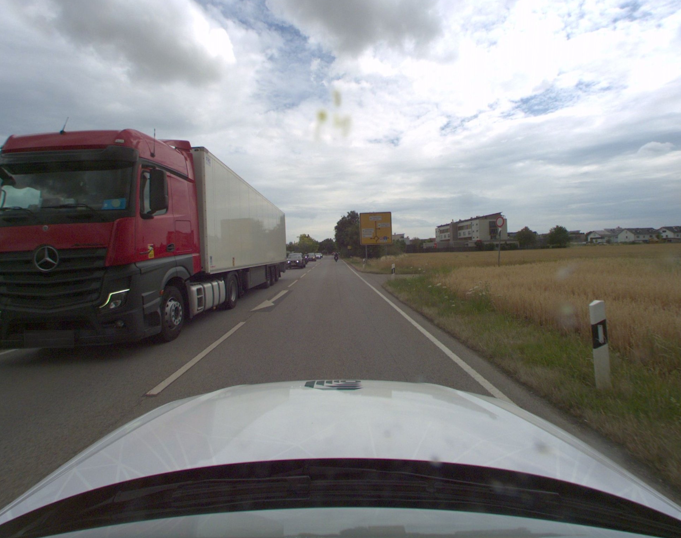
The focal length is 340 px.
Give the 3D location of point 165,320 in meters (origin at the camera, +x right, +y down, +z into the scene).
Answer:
(-3.10, 0.90, 6.02)

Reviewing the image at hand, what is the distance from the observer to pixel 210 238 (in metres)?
8.31

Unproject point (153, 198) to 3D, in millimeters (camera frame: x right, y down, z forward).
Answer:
(-3778, -1394, 6698)

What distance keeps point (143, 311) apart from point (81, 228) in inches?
65.1

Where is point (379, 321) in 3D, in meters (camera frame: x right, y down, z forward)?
(0.80, 1.11, 7.48)

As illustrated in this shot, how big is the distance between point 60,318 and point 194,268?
7.60 feet

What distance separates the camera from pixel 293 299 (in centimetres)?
1118

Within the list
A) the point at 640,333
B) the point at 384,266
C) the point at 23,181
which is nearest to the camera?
the point at 640,333

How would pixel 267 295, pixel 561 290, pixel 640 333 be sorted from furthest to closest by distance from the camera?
pixel 267 295, pixel 561 290, pixel 640 333

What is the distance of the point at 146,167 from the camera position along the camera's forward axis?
18.9 ft

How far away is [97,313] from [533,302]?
8043 mm

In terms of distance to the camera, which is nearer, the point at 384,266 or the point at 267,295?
the point at 267,295

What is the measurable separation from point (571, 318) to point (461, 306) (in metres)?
3.05

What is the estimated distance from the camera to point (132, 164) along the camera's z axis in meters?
5.55

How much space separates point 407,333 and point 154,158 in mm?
5506

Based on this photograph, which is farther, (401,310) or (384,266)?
(384,266)

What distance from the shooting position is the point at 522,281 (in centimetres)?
955

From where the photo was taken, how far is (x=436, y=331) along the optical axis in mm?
6578

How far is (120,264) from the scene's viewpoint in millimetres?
5471

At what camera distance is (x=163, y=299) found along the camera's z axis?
19.1 ft

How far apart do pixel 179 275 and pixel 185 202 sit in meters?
1.57

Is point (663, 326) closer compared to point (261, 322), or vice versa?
point (663, 326)

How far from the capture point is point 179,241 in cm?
652
